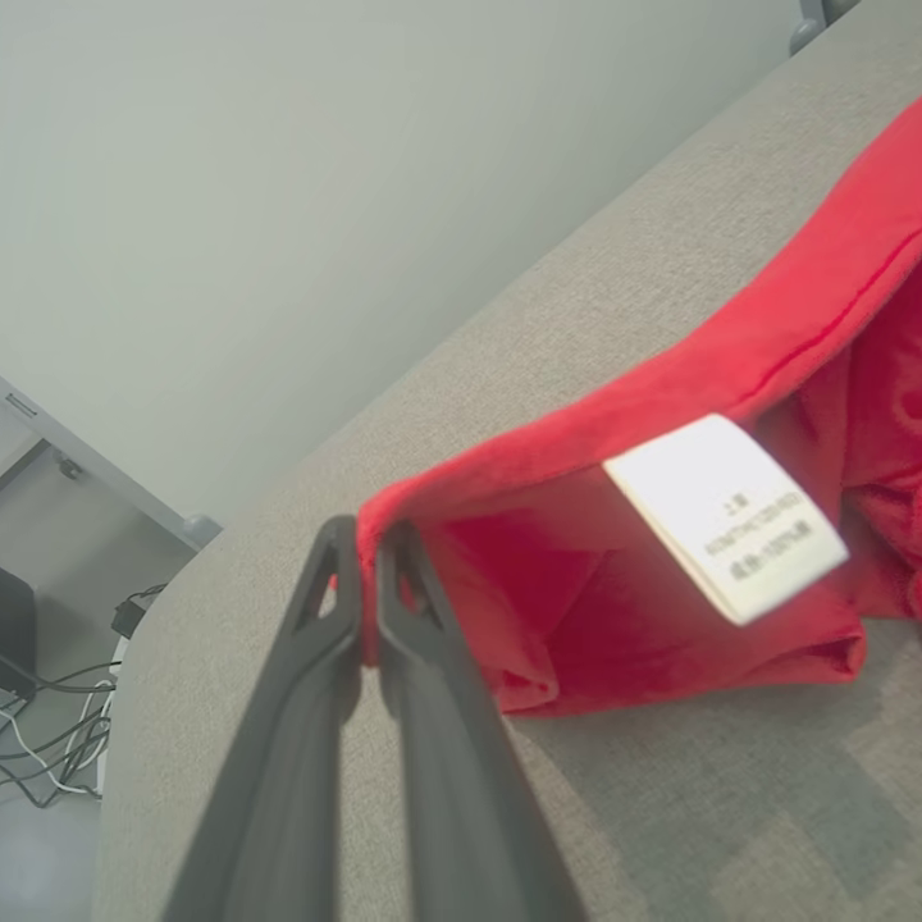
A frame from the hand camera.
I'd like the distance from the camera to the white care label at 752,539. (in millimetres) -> 92mm
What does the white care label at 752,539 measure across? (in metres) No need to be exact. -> 0.03m
